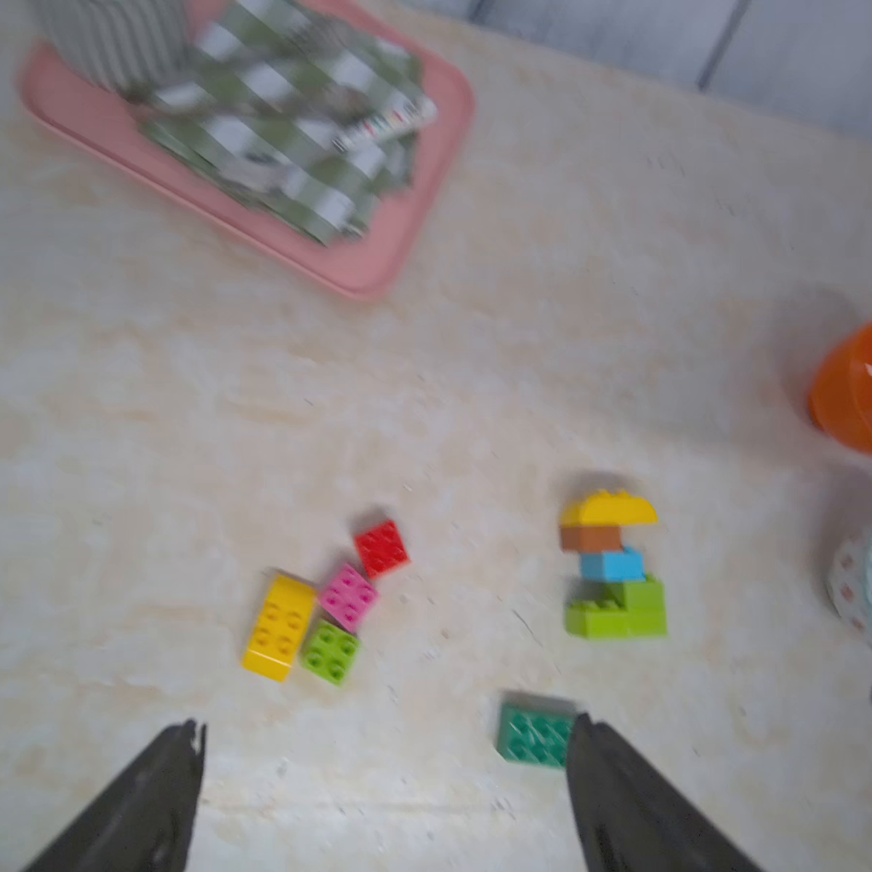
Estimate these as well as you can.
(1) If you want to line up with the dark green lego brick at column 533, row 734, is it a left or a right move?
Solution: Right
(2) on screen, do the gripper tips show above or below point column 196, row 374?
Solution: Below
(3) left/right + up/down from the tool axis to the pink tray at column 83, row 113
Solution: 21 cm left; 14 cm up
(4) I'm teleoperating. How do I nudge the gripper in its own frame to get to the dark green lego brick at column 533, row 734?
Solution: 11 cm right; 23 cm down; 16 cm forward
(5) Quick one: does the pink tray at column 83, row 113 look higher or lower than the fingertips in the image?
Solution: Higher
